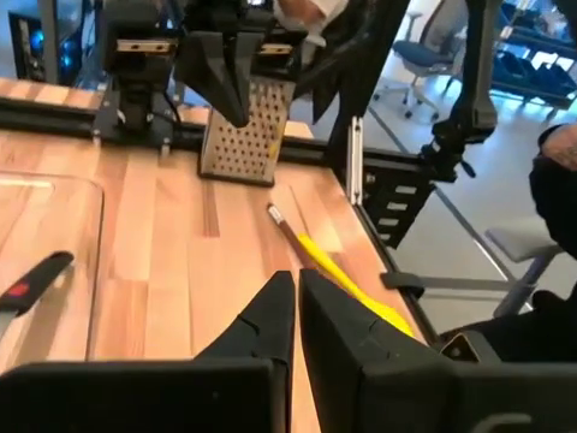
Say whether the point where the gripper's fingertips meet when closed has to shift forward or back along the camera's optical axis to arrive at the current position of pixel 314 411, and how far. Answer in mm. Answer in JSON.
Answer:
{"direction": "forward", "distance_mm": 250}

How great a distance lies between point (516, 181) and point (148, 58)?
11.495 feet

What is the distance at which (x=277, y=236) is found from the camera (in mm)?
547

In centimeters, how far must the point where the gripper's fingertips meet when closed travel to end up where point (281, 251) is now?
41.5

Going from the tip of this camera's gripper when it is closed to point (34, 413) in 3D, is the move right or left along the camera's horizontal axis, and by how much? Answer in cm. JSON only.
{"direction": "left", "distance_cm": 2.6}

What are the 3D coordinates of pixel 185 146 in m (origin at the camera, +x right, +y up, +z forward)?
(-0.177, 0.120, 0.658)

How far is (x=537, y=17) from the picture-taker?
12.527 feet

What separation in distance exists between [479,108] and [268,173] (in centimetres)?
40.8

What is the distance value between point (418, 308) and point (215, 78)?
1.232 feet

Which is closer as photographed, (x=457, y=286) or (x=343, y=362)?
(x=343, y=362)

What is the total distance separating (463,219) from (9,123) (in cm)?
246.8

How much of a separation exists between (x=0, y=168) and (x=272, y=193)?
1.266ft

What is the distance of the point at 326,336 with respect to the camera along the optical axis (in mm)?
76

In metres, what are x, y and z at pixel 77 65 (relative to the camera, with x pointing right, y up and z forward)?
(-1.272, 0.909, 2.257)

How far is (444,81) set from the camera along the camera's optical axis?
409.5 cm

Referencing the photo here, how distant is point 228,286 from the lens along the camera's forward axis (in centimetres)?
45.0

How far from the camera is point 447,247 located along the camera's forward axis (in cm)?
221.4

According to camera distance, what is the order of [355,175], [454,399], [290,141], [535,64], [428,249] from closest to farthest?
[454,399] → [355,175] → [290,141] → [428,249] → [535,64]

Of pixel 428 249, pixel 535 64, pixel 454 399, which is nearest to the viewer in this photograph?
pixel 454 399

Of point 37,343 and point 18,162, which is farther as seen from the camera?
point 18,162

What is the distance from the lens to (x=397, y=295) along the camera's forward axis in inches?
20.43

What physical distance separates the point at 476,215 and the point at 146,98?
8.105 ft

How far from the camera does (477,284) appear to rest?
6.615ft

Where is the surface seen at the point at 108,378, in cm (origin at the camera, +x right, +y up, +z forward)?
(-1.6, -1.5, 3.4)

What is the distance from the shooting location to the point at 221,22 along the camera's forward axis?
328 mm

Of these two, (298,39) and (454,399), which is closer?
(454,399)

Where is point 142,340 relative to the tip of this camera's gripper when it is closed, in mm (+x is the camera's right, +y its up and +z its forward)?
(-144, -100, 256)
